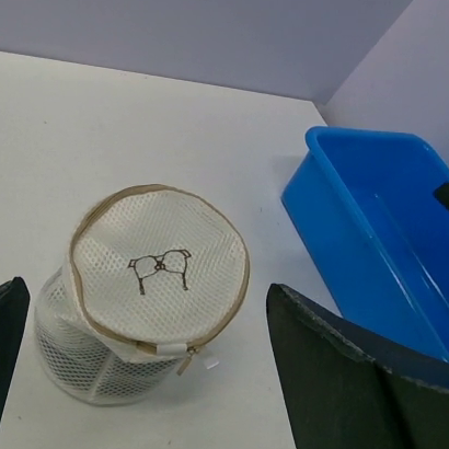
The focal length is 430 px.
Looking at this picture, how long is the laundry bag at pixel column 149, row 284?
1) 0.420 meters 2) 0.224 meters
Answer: 2
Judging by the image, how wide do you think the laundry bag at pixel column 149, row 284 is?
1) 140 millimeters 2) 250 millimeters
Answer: 1
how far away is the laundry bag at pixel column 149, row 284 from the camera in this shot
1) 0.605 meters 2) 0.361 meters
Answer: 2
